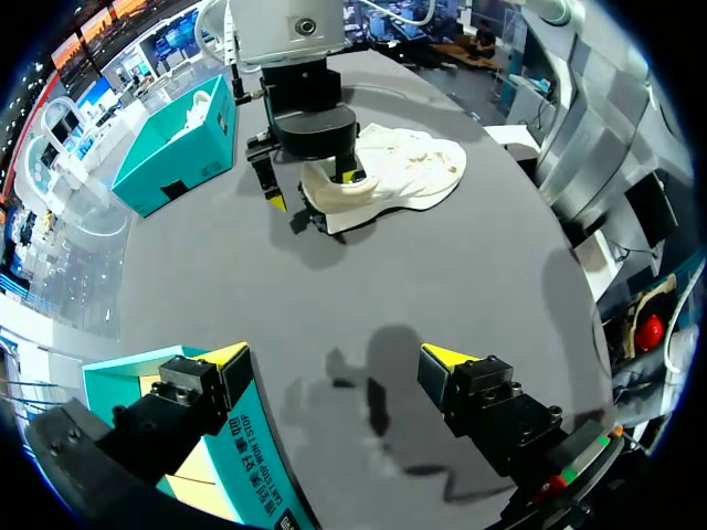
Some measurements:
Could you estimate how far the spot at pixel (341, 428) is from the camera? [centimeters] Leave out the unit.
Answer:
25.0
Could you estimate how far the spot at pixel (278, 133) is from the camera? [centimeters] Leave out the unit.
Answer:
17.2
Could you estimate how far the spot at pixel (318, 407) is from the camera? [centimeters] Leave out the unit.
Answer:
26.4
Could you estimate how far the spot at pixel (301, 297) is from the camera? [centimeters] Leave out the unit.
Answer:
32.6
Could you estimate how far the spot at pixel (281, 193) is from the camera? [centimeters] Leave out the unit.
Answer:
27.8
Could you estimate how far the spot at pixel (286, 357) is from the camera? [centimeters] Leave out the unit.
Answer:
29.5
